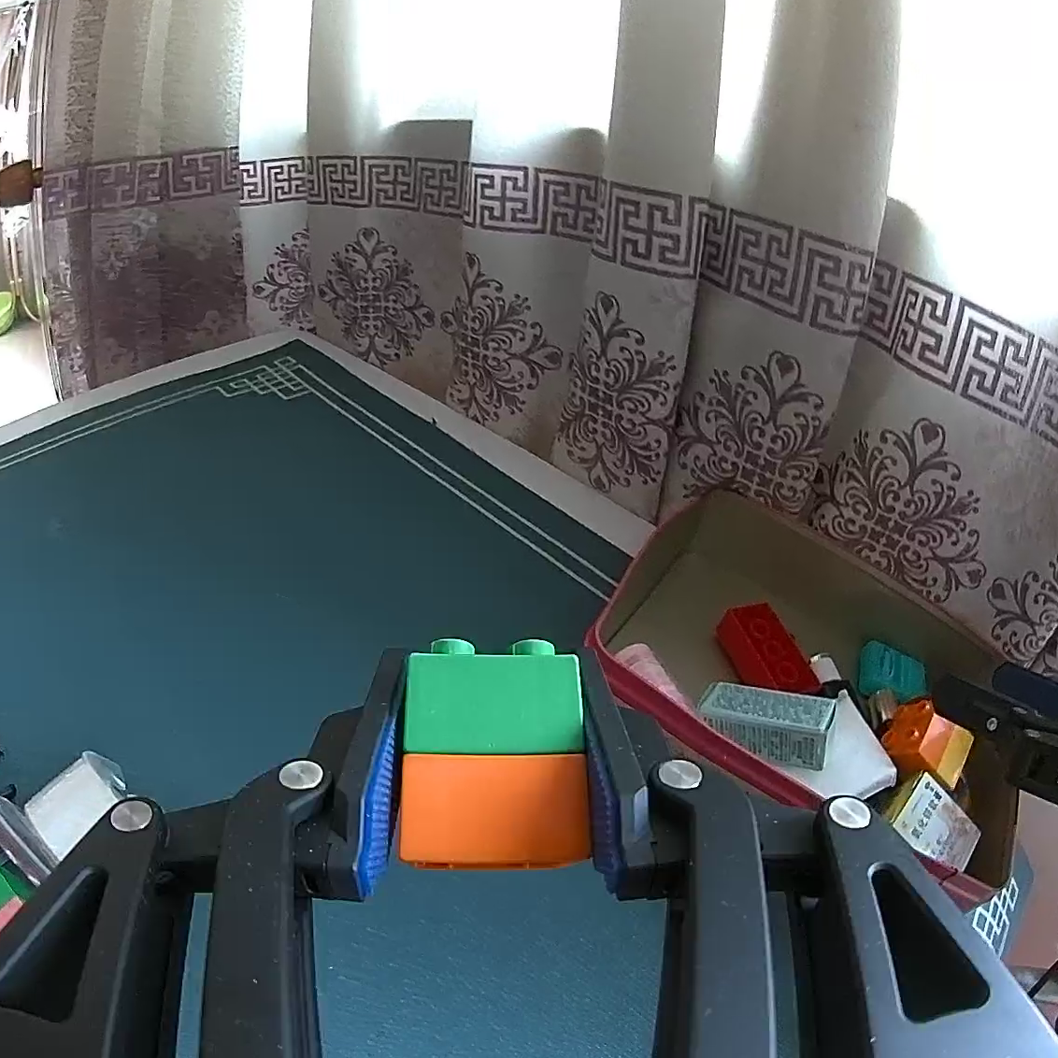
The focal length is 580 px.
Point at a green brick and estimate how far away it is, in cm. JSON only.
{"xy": [469, 702], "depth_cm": 9.9}
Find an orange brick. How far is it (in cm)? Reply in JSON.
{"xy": [469, 811], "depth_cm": 8.6}
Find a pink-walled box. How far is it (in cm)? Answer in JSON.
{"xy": [728, 550], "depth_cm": 35.5}
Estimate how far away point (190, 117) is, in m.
0.386
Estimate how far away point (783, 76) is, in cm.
19.9
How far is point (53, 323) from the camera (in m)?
0.415
